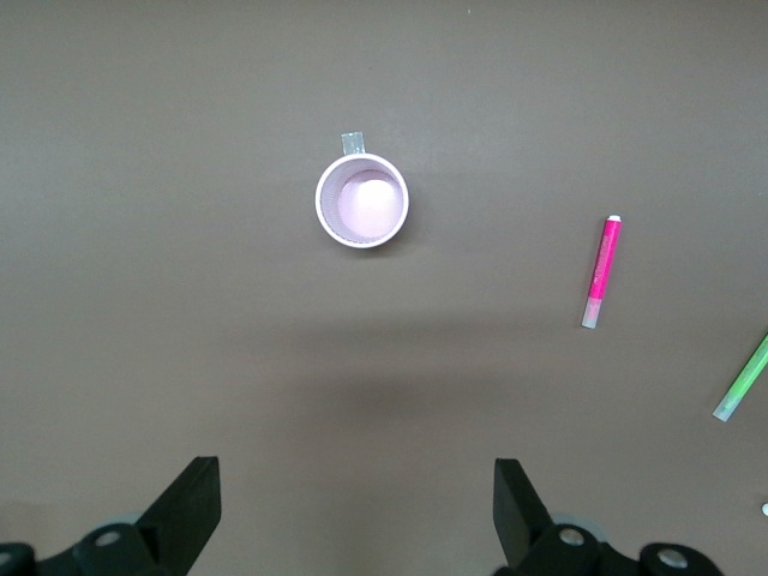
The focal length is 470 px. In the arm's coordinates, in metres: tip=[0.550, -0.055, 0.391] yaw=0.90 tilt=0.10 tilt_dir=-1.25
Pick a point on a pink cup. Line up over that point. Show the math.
Pink cup: at (363, 201)
Spot straight below the gripper: (397, 288)
Gap right in the picture ≈ -0.038 m
Gap up in the picture ≈ 0.103 m
Picture right, in the arm's axes = (cos(yaw), sin(yaw)) = (cos(0.90), sin(0.90)) = (0.622, 0.783)
Picture up, in the arm's axes = (-sin(yaw), cos(yaw)) = (-0.783, 0.622)
Move = gap right × picture right + gap up × picture up = -0.038 × (0.622, 0.783) + 0.103 × (-0.783, 0.622) = (-0.104, 0.034) m
Target = tip + move = (0.550, -0.055) + (-0.104, 0.034) = (0.446, -0.021) m
Distance to move = √((-0.104)² + 0.034²) = 0.109 m
Lined up to begin with (within 0.02 m)? 0.109 ≥ 0.02, so no
